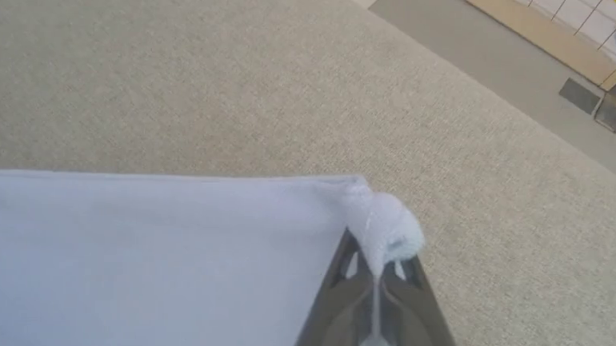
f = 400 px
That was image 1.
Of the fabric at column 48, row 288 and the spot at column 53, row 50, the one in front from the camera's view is the fabric at column 48, row 288.
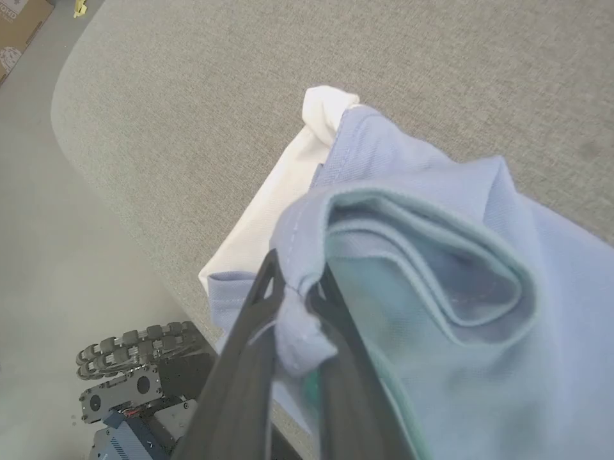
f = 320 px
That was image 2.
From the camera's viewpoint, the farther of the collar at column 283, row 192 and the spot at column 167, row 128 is the spot at column 167, row 128.
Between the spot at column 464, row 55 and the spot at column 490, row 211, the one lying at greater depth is the spot at column 464, row 55.
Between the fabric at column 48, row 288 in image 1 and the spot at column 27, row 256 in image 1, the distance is 2.2 cm.
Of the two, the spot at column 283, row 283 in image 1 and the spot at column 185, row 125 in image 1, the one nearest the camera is the spot at column 283, row 283 in image 1.
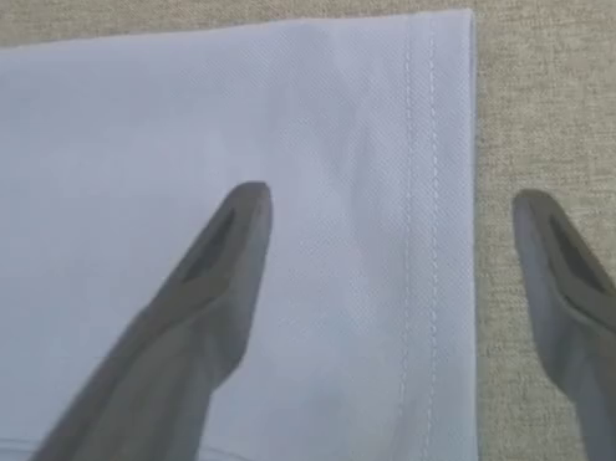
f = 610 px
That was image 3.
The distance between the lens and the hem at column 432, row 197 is 15.2 cm.
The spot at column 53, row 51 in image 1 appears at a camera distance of 28.5 cm.
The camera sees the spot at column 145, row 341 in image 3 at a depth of 7.5 cm.
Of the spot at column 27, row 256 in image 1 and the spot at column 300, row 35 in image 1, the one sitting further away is the spot at column 300, row 35 in image 1.
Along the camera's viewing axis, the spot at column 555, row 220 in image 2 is 14.1 cm out.
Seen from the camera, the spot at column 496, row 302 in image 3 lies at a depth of 15.6 cm.
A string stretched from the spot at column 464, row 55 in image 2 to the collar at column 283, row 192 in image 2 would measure 12.1 cm.
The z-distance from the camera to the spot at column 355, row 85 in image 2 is 18.7 cm.
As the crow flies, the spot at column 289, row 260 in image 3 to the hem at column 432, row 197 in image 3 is 4.1 cm.
